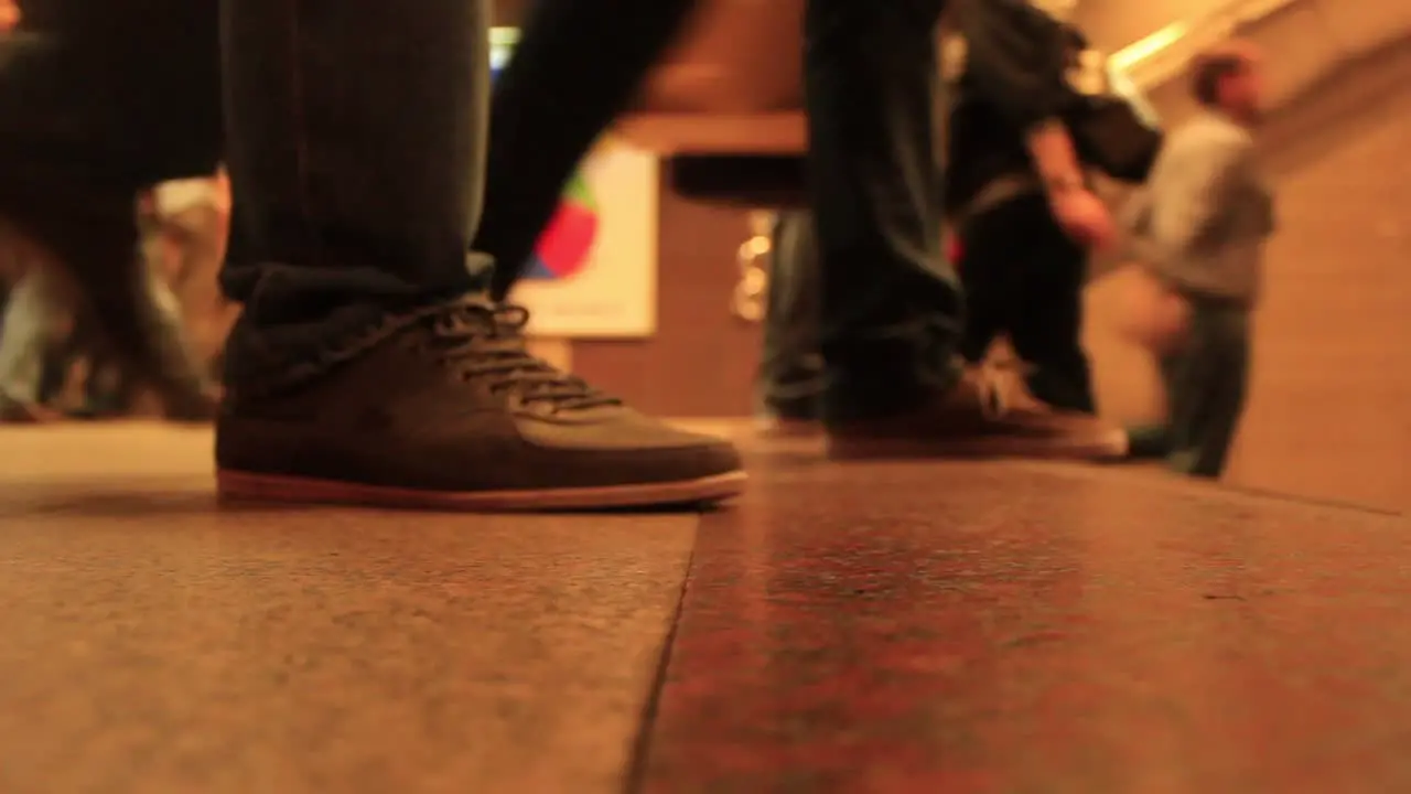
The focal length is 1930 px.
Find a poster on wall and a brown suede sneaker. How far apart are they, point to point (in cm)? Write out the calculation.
Poster on wall: at (595, 243), depth ≈ 405.5 cm
Brown suede sneaker: at (462, 431), depth ≈ 111.3 cm
Offset in the image plane ≈ 35.3 cm
Depth offset = 405.5 − 111.3 = 294.2 cm
Straight-line distance = √(offset in the image plane² + depth offset²) = √(35.3² + 294.2²) = 296.3 cm
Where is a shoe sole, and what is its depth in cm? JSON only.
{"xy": [474, 499], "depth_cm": 111.0}
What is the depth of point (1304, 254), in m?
2.732
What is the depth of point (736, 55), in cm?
160.3
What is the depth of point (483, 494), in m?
1.109
